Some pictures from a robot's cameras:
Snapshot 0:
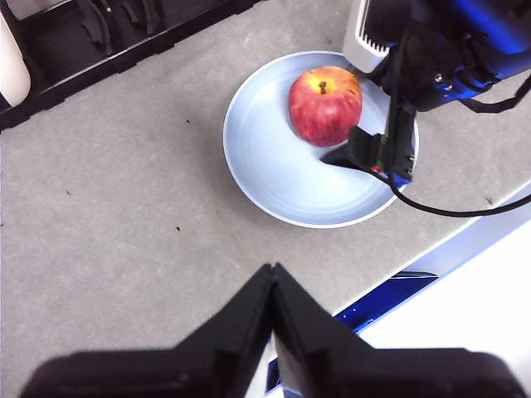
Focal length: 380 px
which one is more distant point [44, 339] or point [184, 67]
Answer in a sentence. Between point [44, 339] and point [184, 67], the one lying at greater depth is point [184, 67].
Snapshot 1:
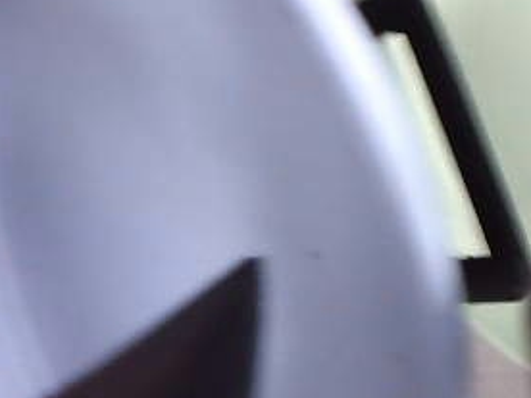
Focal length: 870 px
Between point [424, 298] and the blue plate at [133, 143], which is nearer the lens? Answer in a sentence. The blue plate at [133, 143] and point [424, 298] differ in depth, and the closer of them is point [424, 298].
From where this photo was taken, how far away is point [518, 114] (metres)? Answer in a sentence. The distance between the lens and point [518, 114] is 0.275 m.
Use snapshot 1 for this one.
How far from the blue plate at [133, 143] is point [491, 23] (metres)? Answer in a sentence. The segment joining point [491, 23] and the blue plate at [133, 143] has a length of 0.135 m.
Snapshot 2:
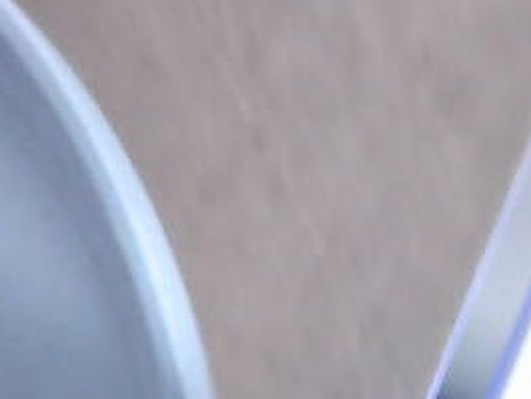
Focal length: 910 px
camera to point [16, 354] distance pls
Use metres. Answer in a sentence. The camera is separated from point [16, 354] by 0.159 m.
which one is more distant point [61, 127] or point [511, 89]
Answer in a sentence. Depth comparison of point [61, 127] and point [511, 89]: the farther is point [511, 89].
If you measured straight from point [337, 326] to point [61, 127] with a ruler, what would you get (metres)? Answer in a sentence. The distance from point [337, 326] to point [61, 127] is 0.323 m.
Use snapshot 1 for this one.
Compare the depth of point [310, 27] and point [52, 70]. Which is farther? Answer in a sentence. Of point [310, 27] and point [52, 70], the one farther from the camera is point [52, 70].
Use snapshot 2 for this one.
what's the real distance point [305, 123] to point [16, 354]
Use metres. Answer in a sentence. Between point [305, 123] and point [16, 354], the distance is 0.321 m.
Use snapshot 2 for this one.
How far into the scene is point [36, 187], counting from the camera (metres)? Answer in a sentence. As far as I can tell, point [36, 187] is 0.152 m from the camera.
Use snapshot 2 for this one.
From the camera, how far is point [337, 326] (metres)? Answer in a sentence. Measured from the camera, point [337, 326] is 0.436 m away.
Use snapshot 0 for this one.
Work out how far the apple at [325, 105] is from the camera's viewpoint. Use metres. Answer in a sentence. The picture puts the apple at [325, 105] at a depth of 0.372 m.
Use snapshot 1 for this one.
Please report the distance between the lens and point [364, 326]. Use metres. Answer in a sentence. Along the camera's viewing axis, point [364, 326] is 0.145 m out.
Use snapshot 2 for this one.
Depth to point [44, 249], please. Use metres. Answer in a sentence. The distance between the lens and point [44, 249] is 0.153 m.
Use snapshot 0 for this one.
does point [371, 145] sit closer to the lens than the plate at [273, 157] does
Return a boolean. True
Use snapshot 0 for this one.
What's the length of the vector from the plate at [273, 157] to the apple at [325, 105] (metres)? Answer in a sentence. Measured point to point, the plate at [273, 157] and the apple at [325, 105] are 0.075 m apart.
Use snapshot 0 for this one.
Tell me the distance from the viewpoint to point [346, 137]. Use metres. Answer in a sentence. Point [346, 137] is at a depth of 0.386 m.
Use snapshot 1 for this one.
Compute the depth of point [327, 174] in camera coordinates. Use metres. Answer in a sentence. The range from the camera to point [327, 174] is 0.146 m.
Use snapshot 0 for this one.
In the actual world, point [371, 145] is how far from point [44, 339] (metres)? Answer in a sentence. Measured point to point, point [371, 145] and point [44, 339] are 0.350 m apart.
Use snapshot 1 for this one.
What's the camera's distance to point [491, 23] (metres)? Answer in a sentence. In camera coordinates, point [491, 23] has a depth of 0.271 m.
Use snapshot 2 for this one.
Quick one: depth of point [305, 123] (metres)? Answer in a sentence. Point [305, 123] lies at roughly 0.466 m from the camera.
